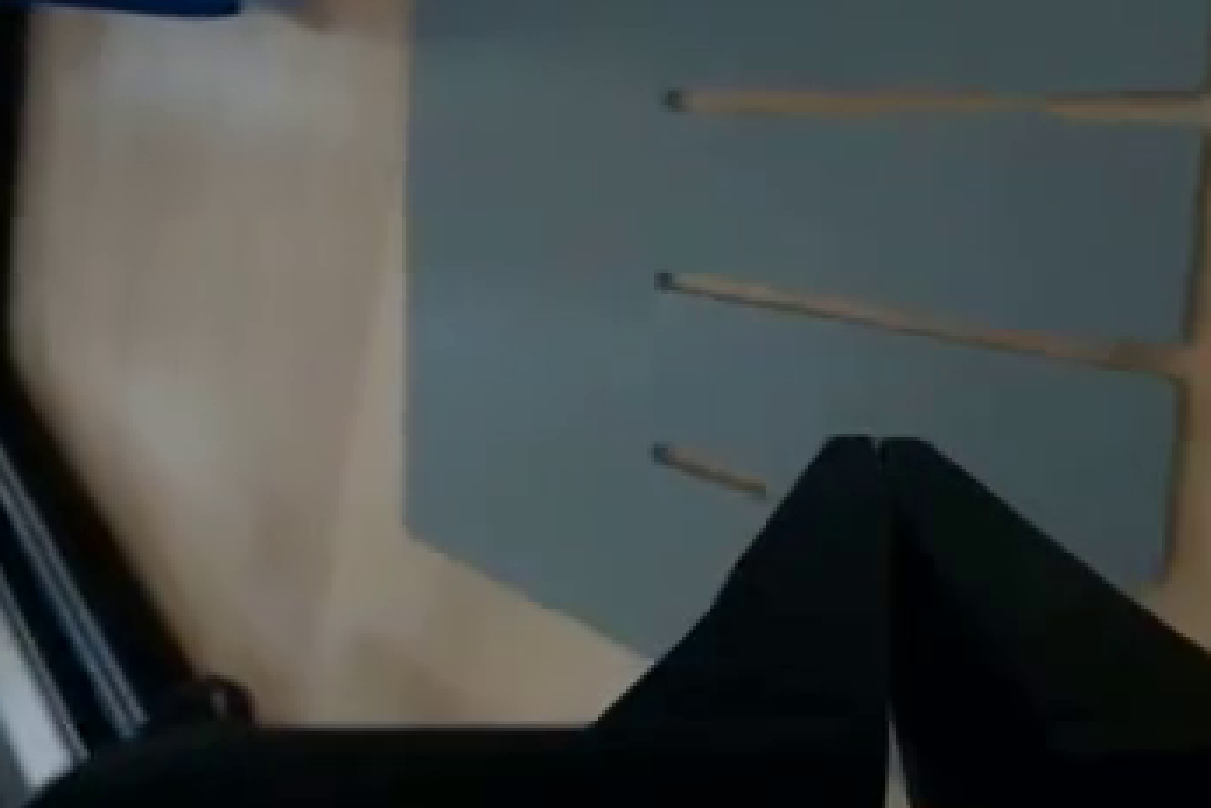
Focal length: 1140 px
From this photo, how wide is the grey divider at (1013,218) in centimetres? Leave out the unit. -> 2.9
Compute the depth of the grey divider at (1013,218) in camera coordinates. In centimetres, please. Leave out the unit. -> 16.1
